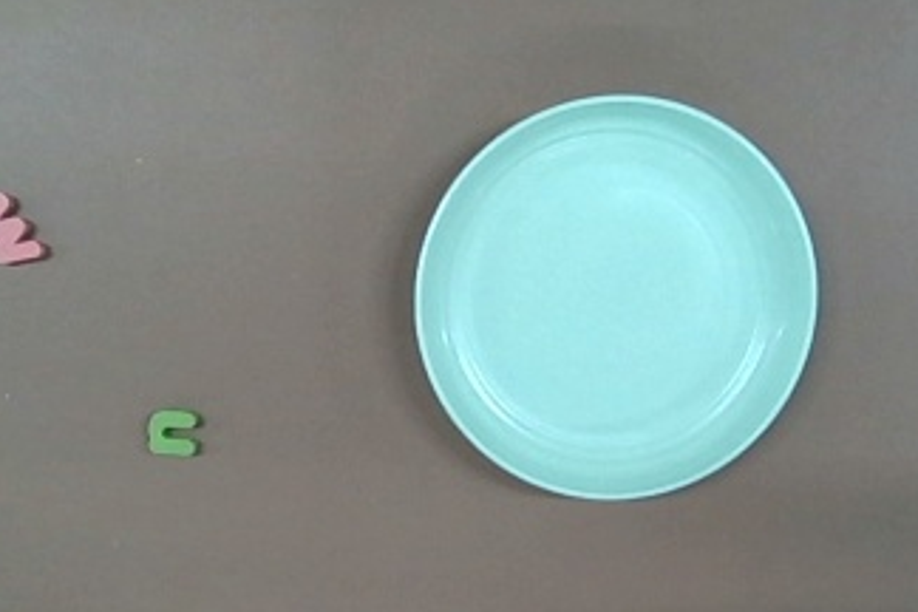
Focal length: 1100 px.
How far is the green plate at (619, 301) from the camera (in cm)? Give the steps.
Actual size: about 19.9 cm
Edge pixels: (616, 94), (616, 500)
Size in pixels = 500 - 94 = 406 px
Distance = focal length * actual size / size in pixels = 1100 * 19.9 / 406 = 53.9 cm
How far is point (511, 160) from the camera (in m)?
0.536
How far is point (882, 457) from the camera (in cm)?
57.8
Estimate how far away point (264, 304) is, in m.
0.564
